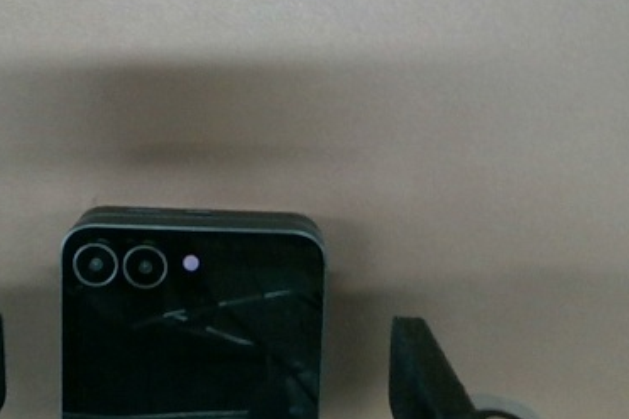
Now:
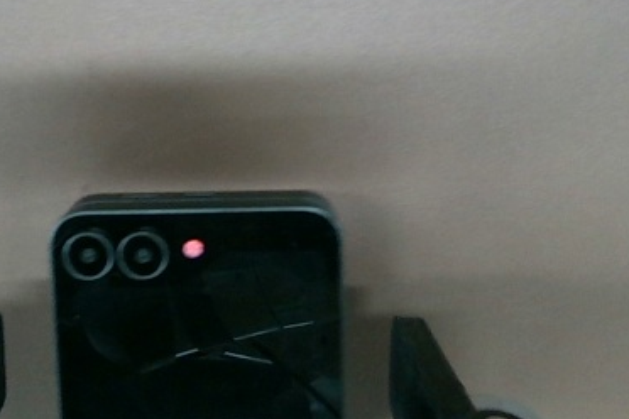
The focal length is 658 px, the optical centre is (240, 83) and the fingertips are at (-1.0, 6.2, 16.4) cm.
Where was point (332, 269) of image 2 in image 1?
[317, 284]
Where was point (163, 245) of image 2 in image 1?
[163, 258]
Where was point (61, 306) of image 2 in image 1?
[67, 307]
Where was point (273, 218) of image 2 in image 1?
[264, 239]
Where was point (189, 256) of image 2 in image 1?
[187, 269]
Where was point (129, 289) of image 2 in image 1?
[130, 295]
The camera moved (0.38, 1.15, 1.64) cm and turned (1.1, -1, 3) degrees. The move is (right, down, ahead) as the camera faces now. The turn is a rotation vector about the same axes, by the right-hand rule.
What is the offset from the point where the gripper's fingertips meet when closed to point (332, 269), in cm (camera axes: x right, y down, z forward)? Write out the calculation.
Same point in image 1: (317, 284)
Lens distortion: small
Corrected for the turn = (317, 284) rotated by (-1.1, 1, -3) degrees = (340, 294)
Parallax in y = 294 - 269 = 25 px
Pixels from centre = 294 - 83 = 211 px
Depth = (focal length * move down - pixels from centre * move ahead) / parallax = (658 * 1.15 - 211 * 1.64) / 25 = (756.7 - 346.04) / 25 = 410.66 / 25 = 16.4 cm
Right of the camera = (x - centre x) * depth / focal length = (332 - 240) * 16.4 / 658 = 2.3 cm
Down from the camera = (y - centre y) * depth / focal length = (269 - 83) * 16.4 / 658 = 4.6 cm
Offset = (right, down, depth) - fingertips = (2.3, 4.6, 16.4) - (-1.0, 6.2, 16.4) = (3.3, -1.6, 0.0) cm
Between the fingers? maybe
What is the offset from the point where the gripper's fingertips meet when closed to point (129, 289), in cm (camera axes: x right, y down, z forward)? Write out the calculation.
Same point in image 1: (130, 295)
Lens distortion: small
Corrected for the turn = (130, 295) rotated by (-1.1, 1, -3) degrees = (153, 314)
Parallax in y = 314 - 289 = 25 px
Pixels from centre = 314 - 83 = 231 px
Depth = (focal length * move down - pixels from centre * move ahead) / parallax = (658 * 1.15 - 231 * 1.64) / 25 = (756.7 - 378.84) / 25 = 377.86 / 25 = 15.1 cm
Right of the camera = (x - centre x) * depth / focal length = (129 - 240) * 15.1 / 658 = -2.5 cm
Down from the camera = (y - centre y) * depth / focal length = (289 - 83) * 15.1 / 658 = 4.7 cm
Offset = (right, down, depth) - fingertips = (-2.5, 4.7, 15.1) - (-1.0, 6.2, 16.4) = (-1.5, -1.5, -1.3) cm
Between the fingers? maybe
